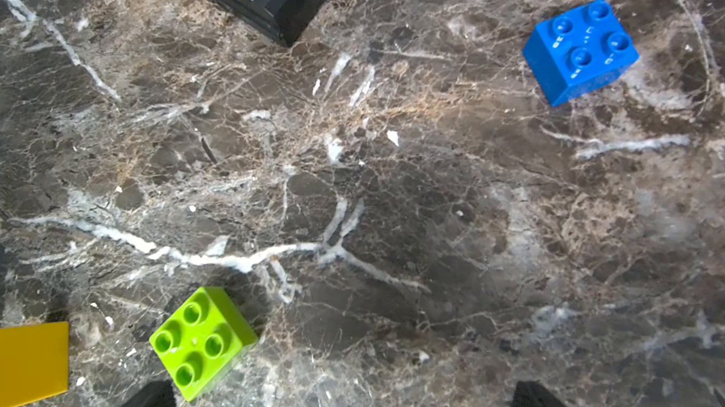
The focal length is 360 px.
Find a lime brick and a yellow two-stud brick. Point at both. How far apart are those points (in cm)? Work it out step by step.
Lime brick: pixel (201, 341), depth: about 15.4 cm
Yellow two-stud brick: pixel (10, 364), depth: about 15.5 cm
Difference in the image plane: about 8.4 cm
Depth difference = 15.5 - 15.4 = 0.1 cm
Distance = sqrt(difference in the image plane^2 + depth difference^2) = sqrt(8.4^2 + 0.1^2) = 8.4 cm
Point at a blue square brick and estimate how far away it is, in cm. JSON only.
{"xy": [580, 52], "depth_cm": 15.6}
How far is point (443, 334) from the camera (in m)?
0.159
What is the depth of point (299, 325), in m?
0.169
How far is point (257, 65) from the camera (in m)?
0.204
